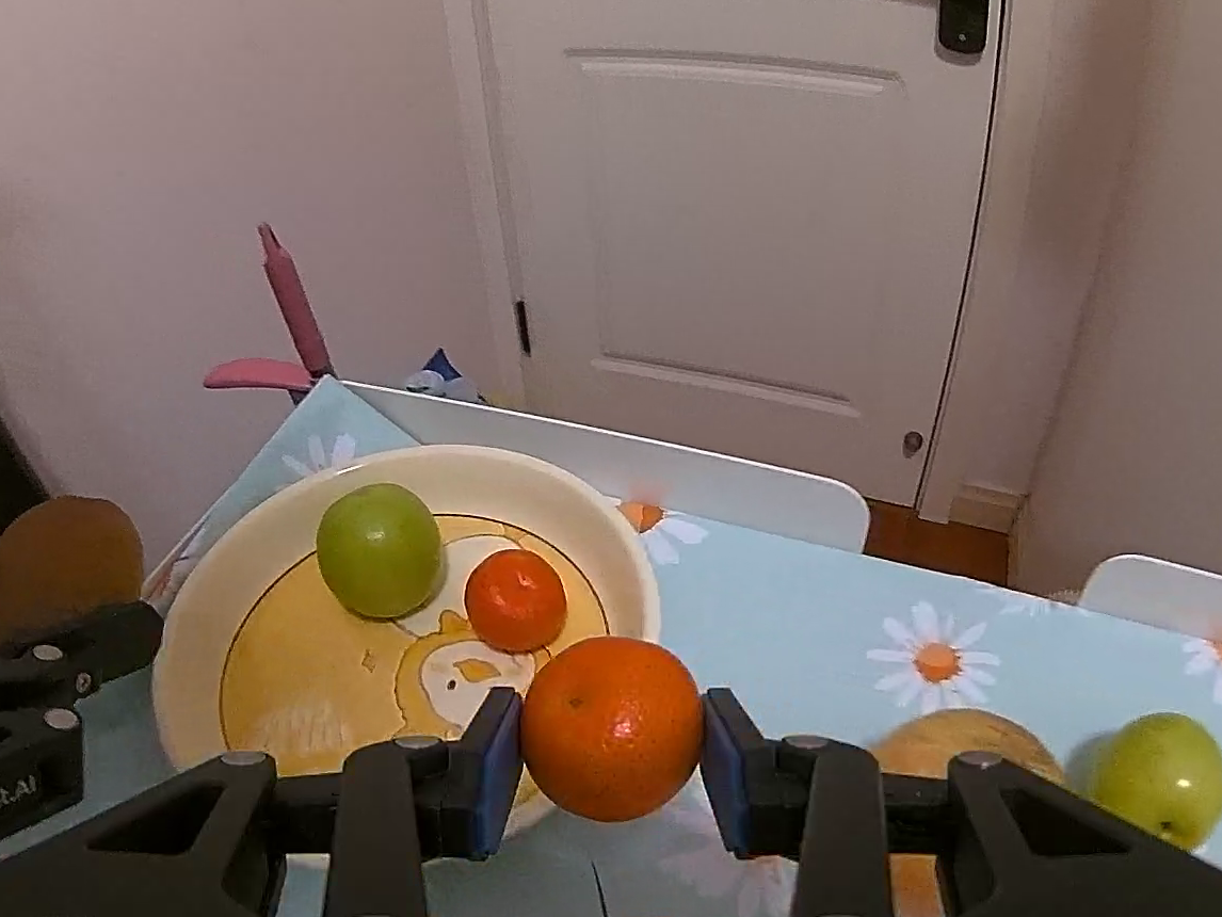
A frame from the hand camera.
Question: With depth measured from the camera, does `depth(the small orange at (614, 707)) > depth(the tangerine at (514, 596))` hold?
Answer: no

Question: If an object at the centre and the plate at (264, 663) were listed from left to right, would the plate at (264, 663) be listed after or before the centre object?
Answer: before

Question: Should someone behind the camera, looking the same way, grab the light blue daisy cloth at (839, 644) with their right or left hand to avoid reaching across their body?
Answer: right

